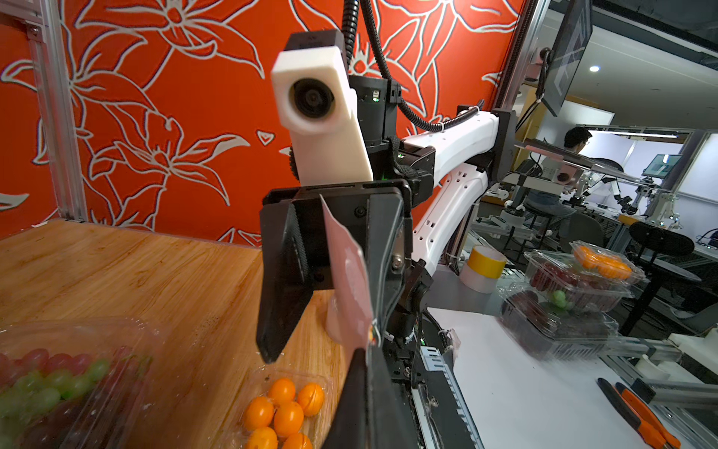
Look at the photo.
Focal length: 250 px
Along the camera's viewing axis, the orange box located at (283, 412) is 286 mm out.
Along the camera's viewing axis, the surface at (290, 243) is 149 mm out.
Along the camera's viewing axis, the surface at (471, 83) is 656 mm out.
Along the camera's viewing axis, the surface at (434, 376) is 409 mm out.
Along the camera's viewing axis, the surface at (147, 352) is 280 mm out.
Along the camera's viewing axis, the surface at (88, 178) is 627 mm out.
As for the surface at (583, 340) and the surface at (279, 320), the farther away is the surface at (583, 340).
